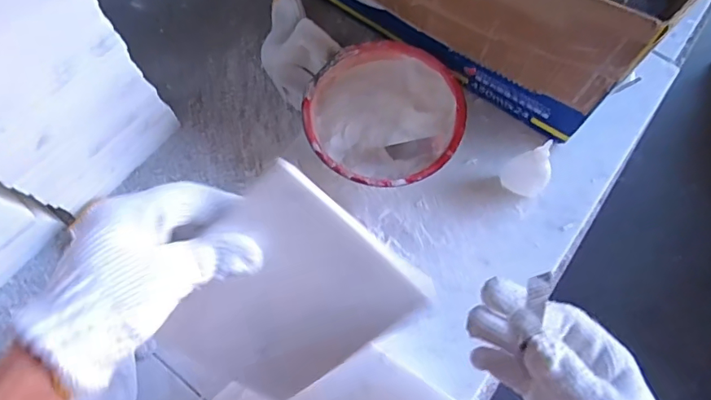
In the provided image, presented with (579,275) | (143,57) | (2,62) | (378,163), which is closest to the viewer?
(2,62)

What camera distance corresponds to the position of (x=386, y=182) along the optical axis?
499 millimetres

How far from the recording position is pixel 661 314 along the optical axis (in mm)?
1201

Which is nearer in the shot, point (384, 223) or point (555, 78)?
point (555, 78)

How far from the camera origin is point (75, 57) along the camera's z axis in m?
0.405

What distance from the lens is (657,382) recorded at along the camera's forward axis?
3.691 ft

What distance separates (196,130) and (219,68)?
3.47 inches

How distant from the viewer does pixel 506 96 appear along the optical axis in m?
0.547

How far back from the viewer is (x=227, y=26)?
63.1 centimetres

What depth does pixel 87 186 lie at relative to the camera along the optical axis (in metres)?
0.526

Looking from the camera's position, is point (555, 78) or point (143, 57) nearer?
point (555, 78)

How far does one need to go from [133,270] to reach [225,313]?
0.091 m

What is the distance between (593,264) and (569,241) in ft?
2.379

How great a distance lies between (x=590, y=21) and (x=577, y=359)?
10.26 inches

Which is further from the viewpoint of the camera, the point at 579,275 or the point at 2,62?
the point at 579,275

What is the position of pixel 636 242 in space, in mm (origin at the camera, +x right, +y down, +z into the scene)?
(662, 98, 1202)

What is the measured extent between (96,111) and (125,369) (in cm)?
24.4

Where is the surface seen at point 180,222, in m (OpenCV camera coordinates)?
(-0.100, 0.013, 0.286)

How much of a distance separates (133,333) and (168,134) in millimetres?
372

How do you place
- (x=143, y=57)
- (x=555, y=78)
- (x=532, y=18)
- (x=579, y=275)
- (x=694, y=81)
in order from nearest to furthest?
(x=532, y=18) < (x=555, y=78) < (x=143, y=57) < (x=579, y=275) < (x=694, y=81)

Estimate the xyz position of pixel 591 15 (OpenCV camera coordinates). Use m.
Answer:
(0.185, -0.145, 0.394)

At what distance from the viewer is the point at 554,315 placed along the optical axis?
12.60 inches

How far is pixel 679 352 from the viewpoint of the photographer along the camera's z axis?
116.9cm
